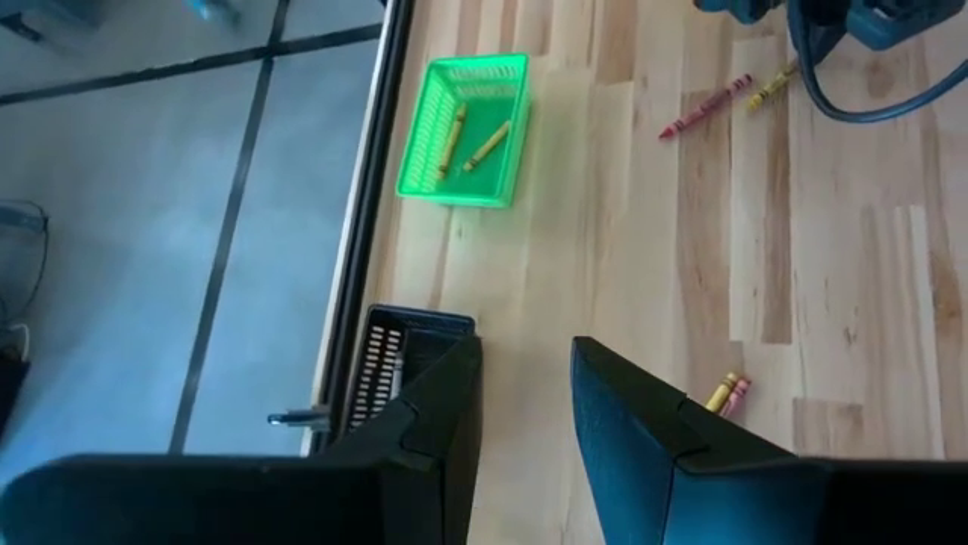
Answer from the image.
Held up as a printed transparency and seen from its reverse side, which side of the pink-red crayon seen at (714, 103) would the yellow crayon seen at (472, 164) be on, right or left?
Right.
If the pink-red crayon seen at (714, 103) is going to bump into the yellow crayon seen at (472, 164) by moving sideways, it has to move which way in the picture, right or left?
Left.
